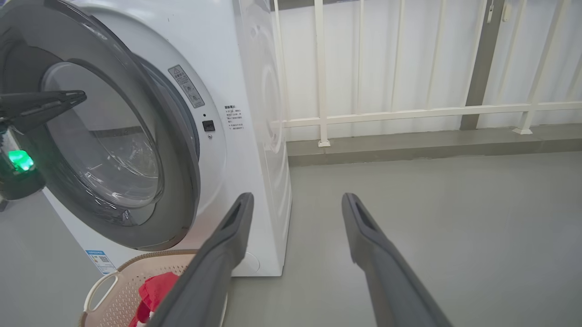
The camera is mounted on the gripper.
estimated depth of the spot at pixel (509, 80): 1081 mm.
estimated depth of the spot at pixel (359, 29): 1048 mm.
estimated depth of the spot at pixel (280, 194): 633 mm.
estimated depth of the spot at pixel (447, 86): 1158 mm.
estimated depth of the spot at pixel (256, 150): 434 mm.
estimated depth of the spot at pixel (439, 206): 785 mm.
